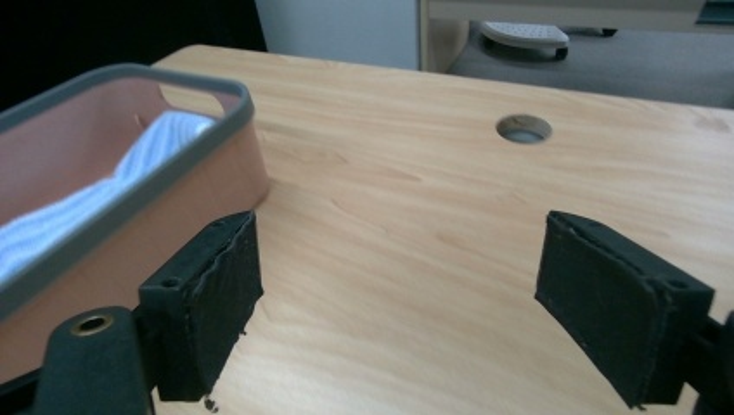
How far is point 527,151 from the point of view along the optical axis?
32.7 cm

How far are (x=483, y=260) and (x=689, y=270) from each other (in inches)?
4.78

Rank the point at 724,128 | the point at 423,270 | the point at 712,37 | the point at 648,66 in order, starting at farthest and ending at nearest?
the point at 712,37 > the point at 648,66 > the point at 724,128 > the point at 423,270

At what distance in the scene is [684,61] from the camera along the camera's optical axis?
150.4cm

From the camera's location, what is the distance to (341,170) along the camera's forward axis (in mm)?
337

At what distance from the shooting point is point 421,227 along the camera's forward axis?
10.96 inches

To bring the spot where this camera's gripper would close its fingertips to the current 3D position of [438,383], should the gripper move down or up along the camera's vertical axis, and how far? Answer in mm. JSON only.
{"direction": "down", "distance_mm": 87}

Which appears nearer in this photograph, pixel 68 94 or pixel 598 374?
pixel 598 374

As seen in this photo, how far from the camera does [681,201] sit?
0.268 metres

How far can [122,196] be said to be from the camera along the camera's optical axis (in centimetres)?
20.2

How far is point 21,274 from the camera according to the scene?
0.169 m

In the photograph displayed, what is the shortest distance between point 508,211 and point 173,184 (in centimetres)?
22.9

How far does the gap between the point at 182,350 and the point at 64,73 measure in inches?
58.71

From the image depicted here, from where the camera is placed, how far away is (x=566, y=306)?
0.276 ft

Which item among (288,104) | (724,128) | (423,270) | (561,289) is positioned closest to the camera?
(561,289)

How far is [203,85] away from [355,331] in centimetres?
23.0

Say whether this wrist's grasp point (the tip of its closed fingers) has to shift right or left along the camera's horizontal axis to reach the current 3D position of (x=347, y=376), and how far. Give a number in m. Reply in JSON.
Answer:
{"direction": "left", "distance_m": 0.019}

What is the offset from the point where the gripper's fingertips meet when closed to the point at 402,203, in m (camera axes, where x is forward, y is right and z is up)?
(0.186, 0.020, 0.010)

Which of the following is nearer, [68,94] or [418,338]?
[418,338]

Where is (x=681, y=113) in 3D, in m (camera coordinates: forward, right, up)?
(0.340, 0.287, 0.086)

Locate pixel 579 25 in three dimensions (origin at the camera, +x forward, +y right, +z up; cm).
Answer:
(115.7, 65.9, 56.5)

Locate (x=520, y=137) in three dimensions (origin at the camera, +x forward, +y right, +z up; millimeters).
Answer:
(343, 141, 64)

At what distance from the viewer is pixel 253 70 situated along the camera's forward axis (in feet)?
1.705

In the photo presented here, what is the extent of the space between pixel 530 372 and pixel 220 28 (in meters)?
1.540

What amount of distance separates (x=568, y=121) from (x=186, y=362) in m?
0.378

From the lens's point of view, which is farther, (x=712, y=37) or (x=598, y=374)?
(x=712, y=37)

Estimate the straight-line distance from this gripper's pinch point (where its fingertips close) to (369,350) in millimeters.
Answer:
128
